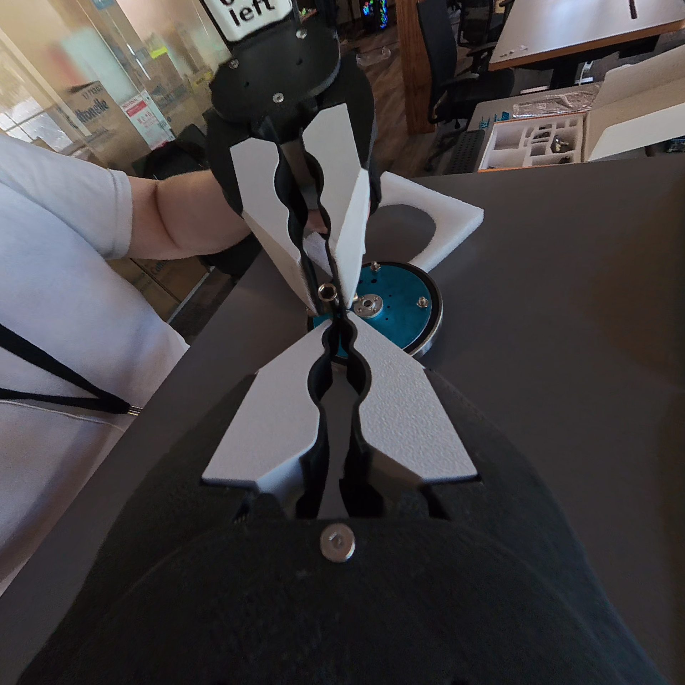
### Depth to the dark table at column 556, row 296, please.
7 in

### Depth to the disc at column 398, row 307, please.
7 in

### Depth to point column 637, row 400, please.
6 in

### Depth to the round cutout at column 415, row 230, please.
11 in

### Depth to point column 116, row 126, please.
75 in

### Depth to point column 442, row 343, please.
8 in

